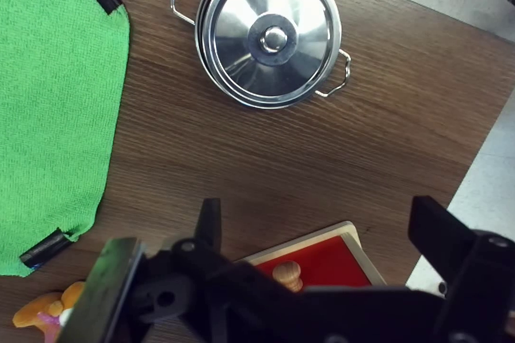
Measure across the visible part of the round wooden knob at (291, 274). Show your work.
Actual span ≈ 2.4 cm
Edges: (277, 265), (302, 282)
Span in the image = √((302 − 277)² + (282 − 265)²) = 30 px
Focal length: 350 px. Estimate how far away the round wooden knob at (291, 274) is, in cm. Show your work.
Distance from the camera = focal length × actual span ÷ span in the image = 350 × 2.4 ÷ 30 = 28.0 cm
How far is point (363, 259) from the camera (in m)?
0.29
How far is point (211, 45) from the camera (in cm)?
24.8
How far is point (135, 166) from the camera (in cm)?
31.0
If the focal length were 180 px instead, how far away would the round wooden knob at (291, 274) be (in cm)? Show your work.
Distance from the camera = focal length × actual span ÷ span in the image = 180 × 2.4 ÷ 30 = 14.4 cm
